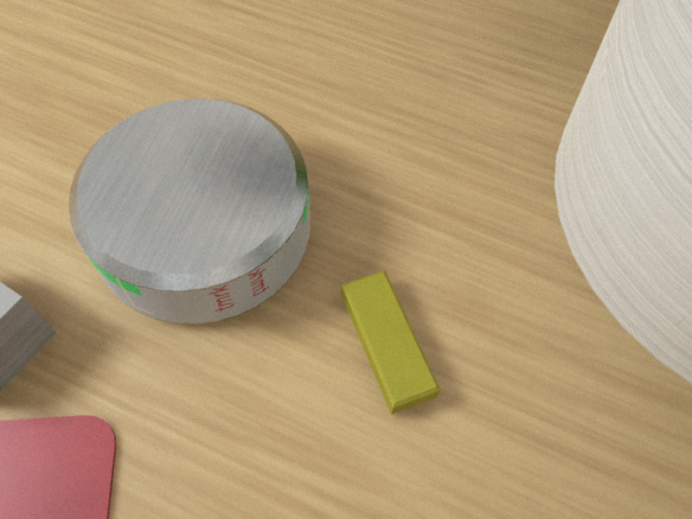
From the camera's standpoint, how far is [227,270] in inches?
8.14

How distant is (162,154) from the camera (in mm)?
228

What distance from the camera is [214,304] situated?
0.712 feet

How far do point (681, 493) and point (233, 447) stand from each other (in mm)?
149

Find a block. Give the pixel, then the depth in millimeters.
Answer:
(389, 342), 220 millimeters

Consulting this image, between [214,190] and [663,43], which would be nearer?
[663,43]

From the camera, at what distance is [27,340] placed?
0.22 meters

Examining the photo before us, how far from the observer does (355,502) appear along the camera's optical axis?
0.667 ft

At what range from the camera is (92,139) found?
276 millimetres

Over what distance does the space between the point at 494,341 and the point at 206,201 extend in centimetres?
11.6

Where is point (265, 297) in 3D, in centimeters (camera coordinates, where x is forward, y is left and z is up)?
(23.2, 3.0, -1.4)

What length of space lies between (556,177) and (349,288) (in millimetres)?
105

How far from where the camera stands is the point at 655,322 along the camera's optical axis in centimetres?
21.9

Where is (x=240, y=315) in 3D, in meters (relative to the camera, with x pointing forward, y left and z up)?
(0.235, 0.039, -0.021)

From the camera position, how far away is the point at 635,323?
0.23 meters

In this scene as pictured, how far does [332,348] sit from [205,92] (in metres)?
0.14

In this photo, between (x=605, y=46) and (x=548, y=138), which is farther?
(x=548, y=138)

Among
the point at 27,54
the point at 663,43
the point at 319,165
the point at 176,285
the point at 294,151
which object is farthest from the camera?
the point at 27,54
